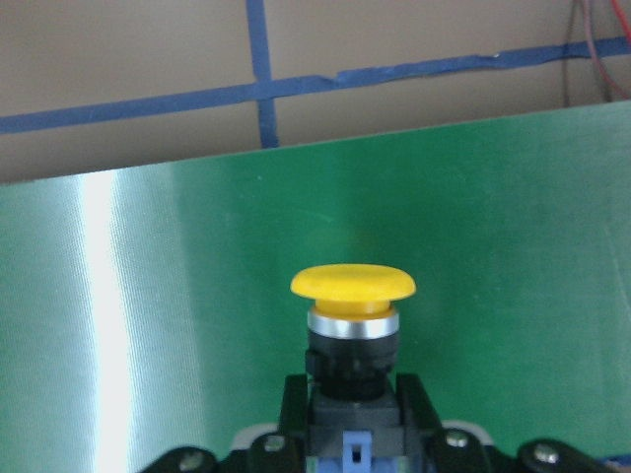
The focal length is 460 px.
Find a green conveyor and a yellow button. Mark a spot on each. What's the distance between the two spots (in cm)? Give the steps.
Green conveyor: at (152, 319), depth: about 20.0 cm
Yellow button: at (347, 291), depth: about 14.3 cm
Offset across the image: about 8.4 cm
Depth offset = 20.0 - 14.3 = 5.7 cm
Distance = sqrt(offset across the image^2 + depth offset^2) = sqrt(8.4^2 + 5.7^2) = 10.2 cm
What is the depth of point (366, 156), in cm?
19.2
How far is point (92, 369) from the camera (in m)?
0.202
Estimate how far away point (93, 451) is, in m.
0.204
